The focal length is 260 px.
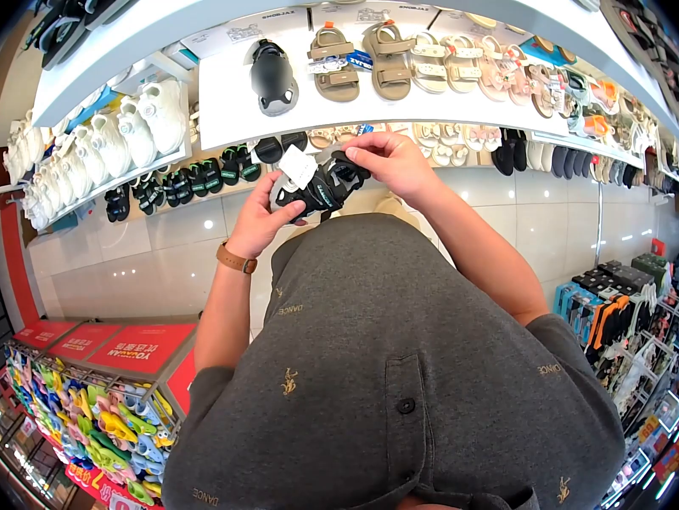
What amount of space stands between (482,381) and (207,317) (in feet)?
1.232

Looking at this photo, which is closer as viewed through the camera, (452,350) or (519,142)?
(452,350)

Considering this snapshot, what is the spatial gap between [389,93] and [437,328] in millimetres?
439

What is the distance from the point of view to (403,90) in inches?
17.22

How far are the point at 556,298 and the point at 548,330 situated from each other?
2.250 metres

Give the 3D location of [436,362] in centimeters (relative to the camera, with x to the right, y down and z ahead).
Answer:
(7.4, 8.2, 17.7)

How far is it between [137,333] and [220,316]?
59.04 inches

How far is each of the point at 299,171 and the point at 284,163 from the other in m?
0.044

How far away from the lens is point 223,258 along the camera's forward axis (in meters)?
0.371

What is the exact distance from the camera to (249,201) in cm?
37.9

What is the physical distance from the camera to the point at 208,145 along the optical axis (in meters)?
0.475

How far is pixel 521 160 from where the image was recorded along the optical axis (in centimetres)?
99.3

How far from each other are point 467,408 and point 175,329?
66.42 inches

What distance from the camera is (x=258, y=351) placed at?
22.9 cm

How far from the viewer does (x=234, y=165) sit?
1021 mm

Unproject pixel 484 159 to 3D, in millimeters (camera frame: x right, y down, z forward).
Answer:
(687, -455, 1042)

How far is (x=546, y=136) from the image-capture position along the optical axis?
65.5 cm

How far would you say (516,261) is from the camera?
11.64 inches

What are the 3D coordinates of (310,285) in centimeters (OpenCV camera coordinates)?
(-3.2, 3.3, 28.4)
